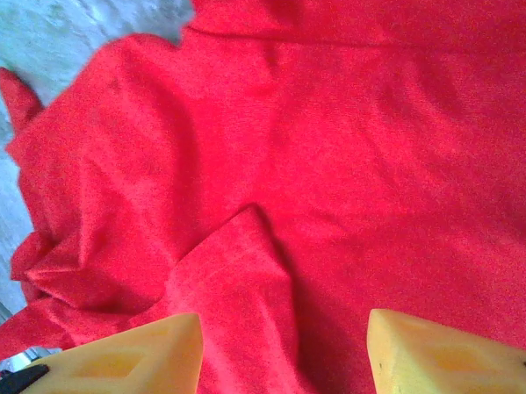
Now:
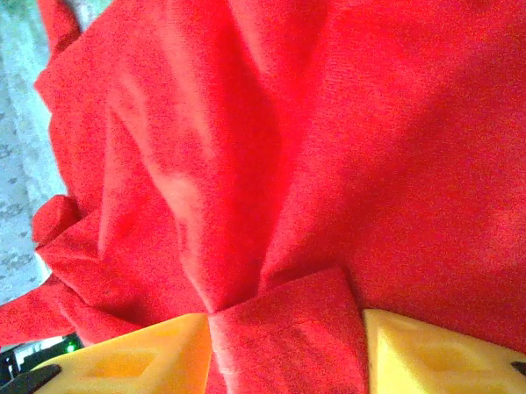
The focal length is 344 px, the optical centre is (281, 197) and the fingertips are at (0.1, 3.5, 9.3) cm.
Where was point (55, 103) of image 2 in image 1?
[24, 159]
